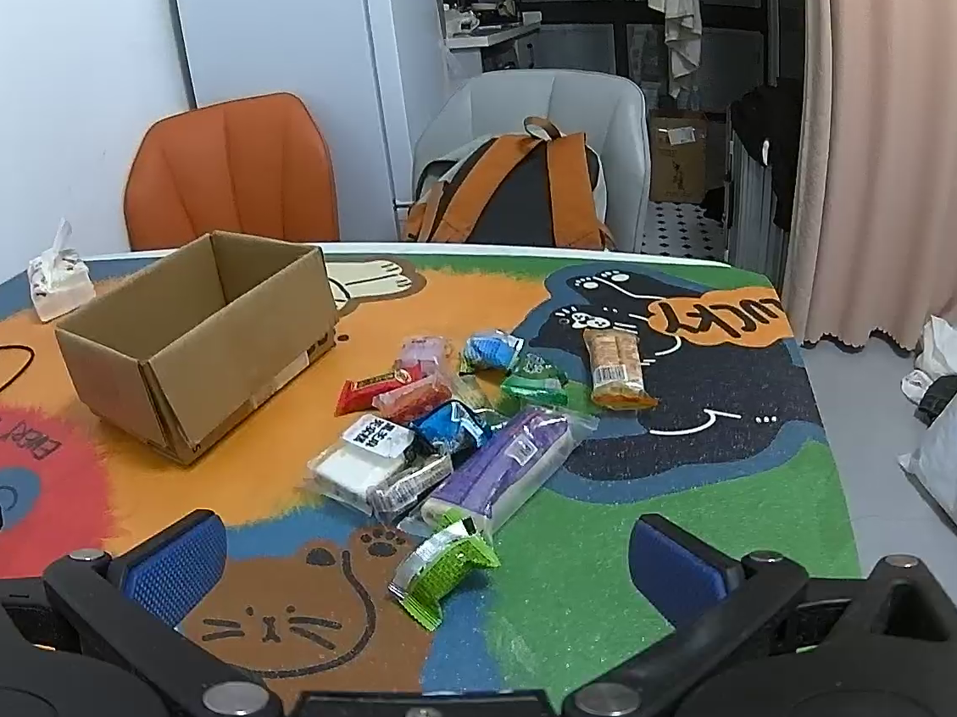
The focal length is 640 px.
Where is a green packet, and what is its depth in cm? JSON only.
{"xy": [431, 573], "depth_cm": 33.4}
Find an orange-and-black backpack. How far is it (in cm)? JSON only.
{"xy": [534, 186], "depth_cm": 100.4}
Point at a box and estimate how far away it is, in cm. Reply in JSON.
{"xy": [176, 354], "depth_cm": 43.4}
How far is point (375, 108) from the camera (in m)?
1.32
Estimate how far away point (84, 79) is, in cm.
109.3
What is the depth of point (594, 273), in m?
0.68
